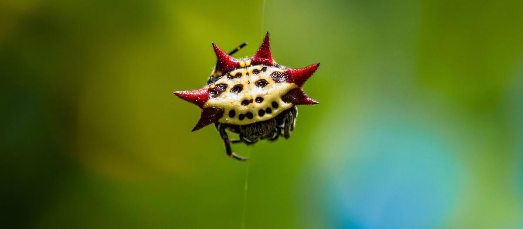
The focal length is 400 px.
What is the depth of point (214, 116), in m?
0.034
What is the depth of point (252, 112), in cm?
3.3
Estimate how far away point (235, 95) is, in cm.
3.3
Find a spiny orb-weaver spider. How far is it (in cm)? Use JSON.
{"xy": [251, 97], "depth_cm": 3.3}
